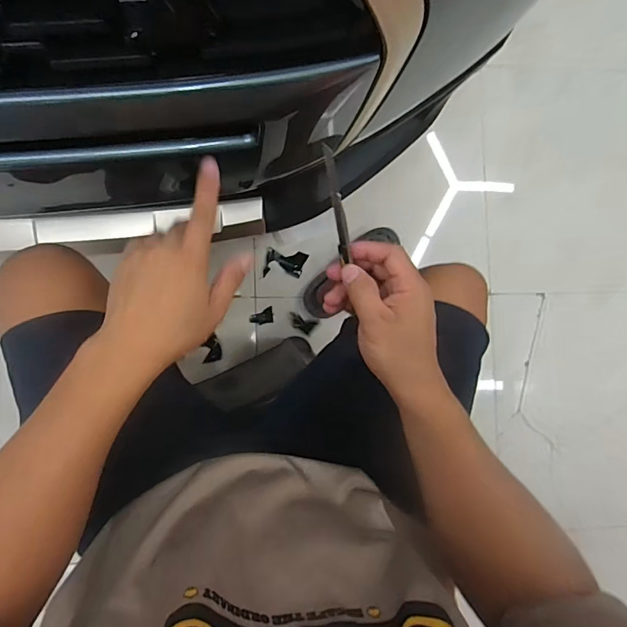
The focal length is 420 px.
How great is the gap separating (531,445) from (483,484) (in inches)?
32.89

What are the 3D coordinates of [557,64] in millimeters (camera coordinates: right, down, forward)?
(662, -692, 1266)

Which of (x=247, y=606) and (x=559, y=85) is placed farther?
(x=559, y=85)

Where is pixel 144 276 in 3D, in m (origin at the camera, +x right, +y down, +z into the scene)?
(-0.126, -0.027, 0.295)

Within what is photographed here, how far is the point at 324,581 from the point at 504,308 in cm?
93.4

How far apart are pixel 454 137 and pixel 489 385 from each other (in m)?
0.681

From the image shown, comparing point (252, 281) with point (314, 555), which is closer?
point (314, 555)

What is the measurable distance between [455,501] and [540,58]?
1.326 metres

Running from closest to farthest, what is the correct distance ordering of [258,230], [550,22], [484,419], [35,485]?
1. [35,485]
2. [258,230]
3. [484,419]
4. [550,22]

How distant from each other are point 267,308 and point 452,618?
0.781 m

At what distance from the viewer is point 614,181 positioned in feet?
3.928

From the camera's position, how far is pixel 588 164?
122.7 centimetres

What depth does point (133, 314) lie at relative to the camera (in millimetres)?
290

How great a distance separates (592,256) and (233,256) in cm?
92.6

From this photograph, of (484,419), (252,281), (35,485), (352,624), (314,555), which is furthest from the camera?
(484,419)

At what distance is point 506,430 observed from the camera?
1.092m

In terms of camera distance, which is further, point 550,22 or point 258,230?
point 550,22

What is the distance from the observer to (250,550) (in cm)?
32.0

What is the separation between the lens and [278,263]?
1007 millimetres

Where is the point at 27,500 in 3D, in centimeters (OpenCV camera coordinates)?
(-18.8, 12.3, 25.1)

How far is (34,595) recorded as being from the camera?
26.4cm

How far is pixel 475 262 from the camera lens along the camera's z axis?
116.3 centimetres

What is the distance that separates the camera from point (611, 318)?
3.742 feet
